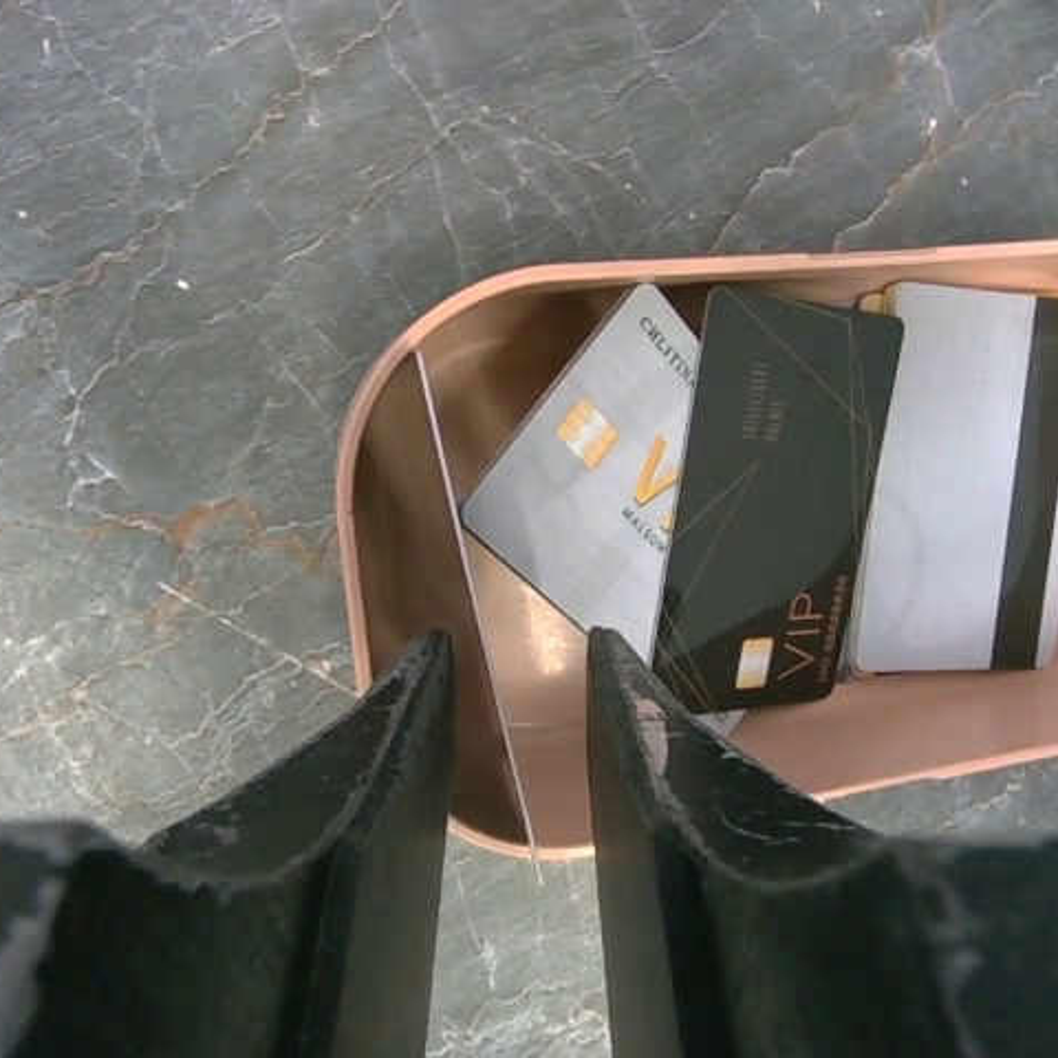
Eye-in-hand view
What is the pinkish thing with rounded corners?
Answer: It is an open container, like a bin or tray, with cards inside.
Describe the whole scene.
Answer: A pinkish container with rounded corners sits on a grey, veined, marble-like surface. Several silver and black cards lie inside it, and one thin card stands on edge near the left end. Two dark gripper jaws reach in from the bottom of the view, on either side of the upright card.
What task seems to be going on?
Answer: The gripper seems to be picking up a card standing on edge in the container, or putting it in.
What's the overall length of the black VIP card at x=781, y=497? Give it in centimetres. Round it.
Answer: 8
